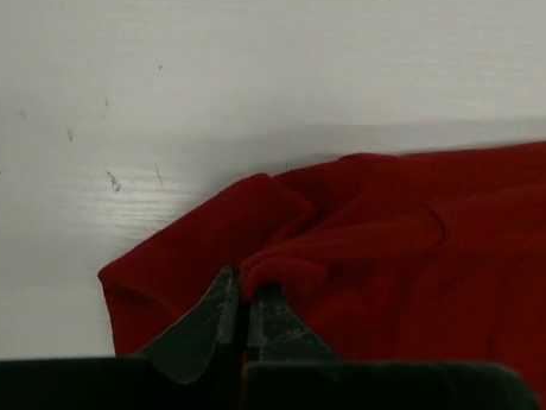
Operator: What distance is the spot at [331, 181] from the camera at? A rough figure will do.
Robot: About 7 inches
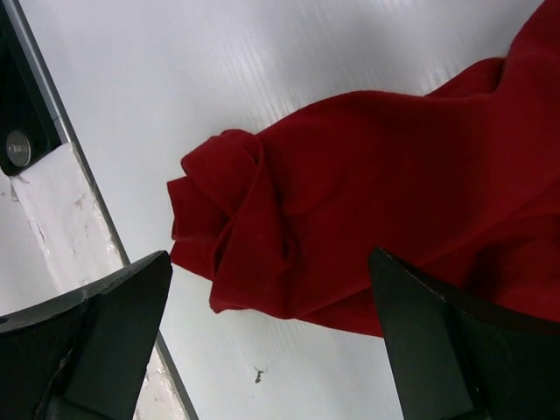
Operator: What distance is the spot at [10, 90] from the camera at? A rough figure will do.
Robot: About 11 inches
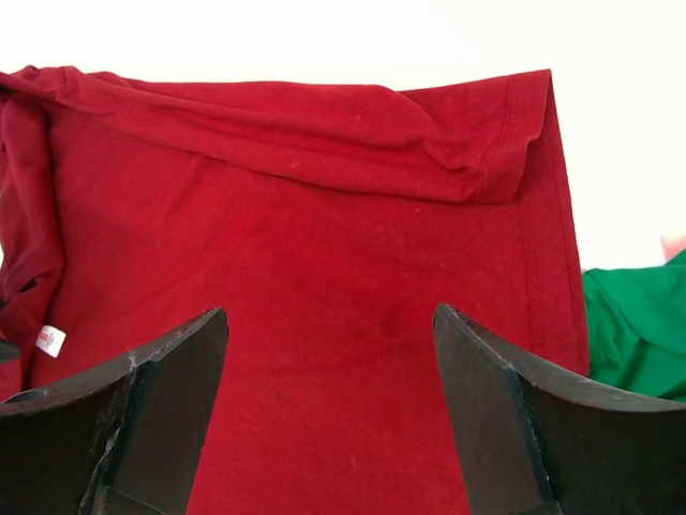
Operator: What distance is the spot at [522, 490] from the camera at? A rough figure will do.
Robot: About 3 inches
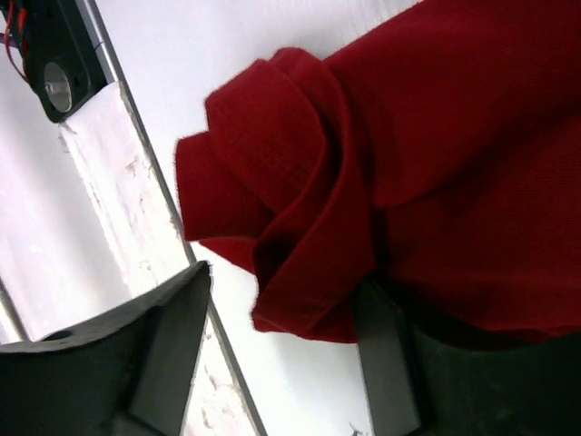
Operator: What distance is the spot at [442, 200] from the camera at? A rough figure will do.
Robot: About 4 inches
